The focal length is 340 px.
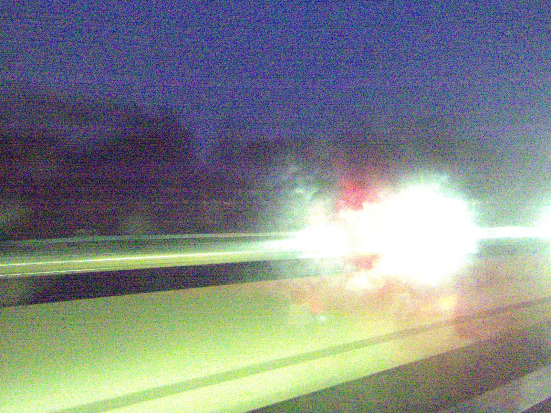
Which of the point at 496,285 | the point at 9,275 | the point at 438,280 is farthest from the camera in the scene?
the point at 9,275

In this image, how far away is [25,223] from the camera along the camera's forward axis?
26.7 metres

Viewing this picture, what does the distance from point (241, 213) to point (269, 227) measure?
3.43 m

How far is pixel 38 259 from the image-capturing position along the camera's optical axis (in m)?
14.9

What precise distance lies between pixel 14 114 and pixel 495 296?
40.8 metres

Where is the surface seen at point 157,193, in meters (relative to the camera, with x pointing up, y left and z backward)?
(1.17, 11.54, -34.08)

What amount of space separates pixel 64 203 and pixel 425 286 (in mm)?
36784

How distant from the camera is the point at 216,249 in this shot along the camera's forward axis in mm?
18407

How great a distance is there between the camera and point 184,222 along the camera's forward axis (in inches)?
1291

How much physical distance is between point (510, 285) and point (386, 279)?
225 cm

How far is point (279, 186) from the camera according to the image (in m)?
45.6

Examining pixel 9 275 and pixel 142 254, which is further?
pixel 142 254

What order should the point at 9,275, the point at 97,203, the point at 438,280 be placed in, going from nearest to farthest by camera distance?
1. the point at 438,280
2. the point at 9,275
3. the point at 97,203

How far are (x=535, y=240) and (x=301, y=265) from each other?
764 cm

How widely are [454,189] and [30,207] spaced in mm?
63747

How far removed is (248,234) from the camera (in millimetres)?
33275

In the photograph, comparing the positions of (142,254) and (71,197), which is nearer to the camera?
(142,254)

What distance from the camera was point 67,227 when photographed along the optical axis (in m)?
28.1

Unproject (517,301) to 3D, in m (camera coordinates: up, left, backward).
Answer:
(-1.24, -3.30, -4.42)

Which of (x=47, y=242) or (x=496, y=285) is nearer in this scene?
(x=496, y=285)

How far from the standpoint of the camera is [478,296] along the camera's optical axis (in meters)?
3.99

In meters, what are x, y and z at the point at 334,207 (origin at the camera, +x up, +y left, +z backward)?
(-0.04, -7.91, -44.46)

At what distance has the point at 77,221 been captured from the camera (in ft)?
94.8
